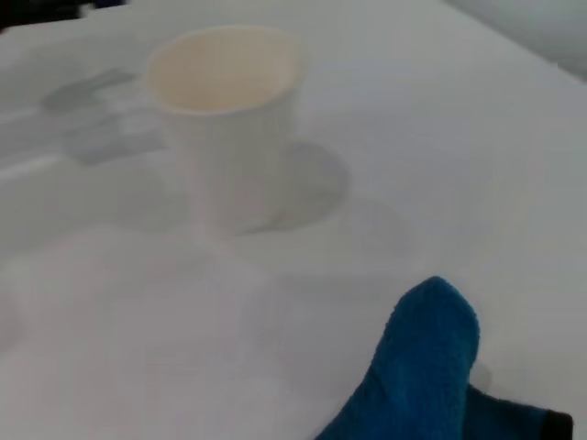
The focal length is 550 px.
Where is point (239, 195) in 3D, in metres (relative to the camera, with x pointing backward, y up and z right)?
(-0.295, 0.014, -0.032)

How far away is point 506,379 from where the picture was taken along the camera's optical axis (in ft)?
0.831

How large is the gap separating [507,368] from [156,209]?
211 millimetres

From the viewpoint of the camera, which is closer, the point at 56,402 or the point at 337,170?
the point at 56,402

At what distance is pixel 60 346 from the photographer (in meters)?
0.271

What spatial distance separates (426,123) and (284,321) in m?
0.187

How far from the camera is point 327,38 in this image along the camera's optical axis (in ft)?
1.568

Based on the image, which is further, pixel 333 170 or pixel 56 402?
pixel 333 170

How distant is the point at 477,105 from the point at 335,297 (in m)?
0.200

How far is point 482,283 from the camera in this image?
290 millimetres

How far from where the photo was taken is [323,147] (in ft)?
1.215

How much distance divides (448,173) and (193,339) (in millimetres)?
186

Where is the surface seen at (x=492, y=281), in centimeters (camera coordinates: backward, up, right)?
(-29.1, -3.2, 10.1)

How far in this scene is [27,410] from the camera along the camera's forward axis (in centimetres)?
24.9

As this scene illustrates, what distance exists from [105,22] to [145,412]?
38.8 centimetres

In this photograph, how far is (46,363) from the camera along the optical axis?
0.264 metres

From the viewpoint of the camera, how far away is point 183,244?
314mm

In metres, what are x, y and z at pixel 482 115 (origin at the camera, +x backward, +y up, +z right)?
(-0.392, 0.075, 0.128)

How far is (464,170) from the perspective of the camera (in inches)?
13.83

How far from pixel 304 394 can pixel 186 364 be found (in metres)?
0.058
